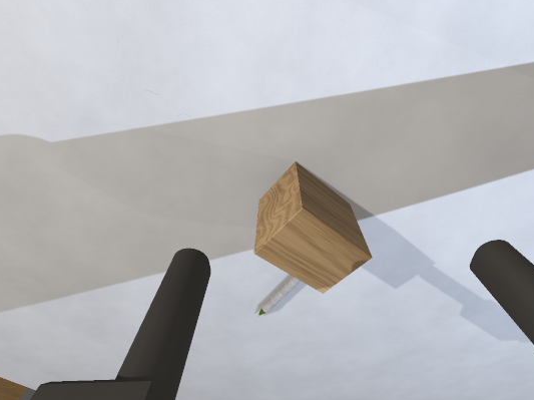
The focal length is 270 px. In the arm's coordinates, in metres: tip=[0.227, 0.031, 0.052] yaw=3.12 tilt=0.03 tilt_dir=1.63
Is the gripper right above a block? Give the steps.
Block: at (309, 231)
Going straight down, the gripper lands at: (307, 141)
Offset right in the picture: about -0.004 m
Offset up in the picture: about -0.033 m
Picture right, in the arm's axes = (cos(yaw), sin(yaw)) = (cos(3.12), sin(3.12)) = (-1.000, 0.022)
Picture up, in the arm's axes = (-sin(yaw), cos(yaw)) = (-0.022, -1.000)
Move = offset right * picture right + offset up * picture up = -0.004 * (-1.000, 0.022) + (-0.033) * (-0.022, -1.000) = (0.005, 0.033) m
Target = tip + move = (0.227, 0.031) + (0.005, 0.033) = (0.232, 0.064) m
Length of the move = sqrt(0.005^2 + 0.033^2) = 0.033 m
Lined up (within 0.02 m)? 0.033 >= 0.02, so no
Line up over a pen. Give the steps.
Pen: at (279, 295)
Going straight down, the gripper lands at: (307, 141)
Offset right in the picture: about -0.025 m
Offset up in the picture: about -0.166 m
Picture right, in the arm's axes = (cos(yaw), sin(yaw)) = (cos(3.12), sin(3.12)) = (-1.000, 0.022)
Picture up, in the arm's axes = (-sin(yaw), cos(yaw)) = (-0.022, -1.000)
Move = offset right * picture right + offset up * picture up = -0.025 * (-1.000, 0.022) + (-0.166) * (-0.022, -1.000) = (0.029, 0.165) m
Target = tip + move = (0.227, 0.031) + (0.029, 0.165) = (0.256, 0.196) m
Length of the move = sqrt(0.029^2 + 0.165^2) = 0.168 m
Lined up already (within 0.02 m)? 0.168 >= 0.02, so no
